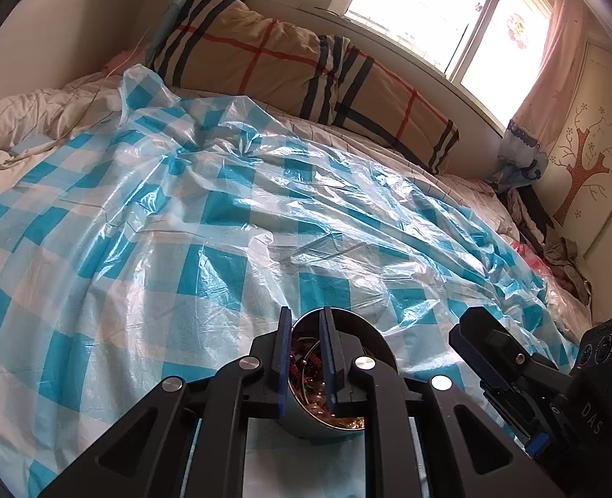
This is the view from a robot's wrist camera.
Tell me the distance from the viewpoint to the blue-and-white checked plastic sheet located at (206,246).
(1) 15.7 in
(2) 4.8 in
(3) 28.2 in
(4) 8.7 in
4
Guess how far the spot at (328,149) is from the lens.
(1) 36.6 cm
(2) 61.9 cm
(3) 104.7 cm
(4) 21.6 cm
2
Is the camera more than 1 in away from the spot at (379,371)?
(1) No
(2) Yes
2
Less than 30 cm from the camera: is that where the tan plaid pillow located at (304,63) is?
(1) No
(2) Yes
1
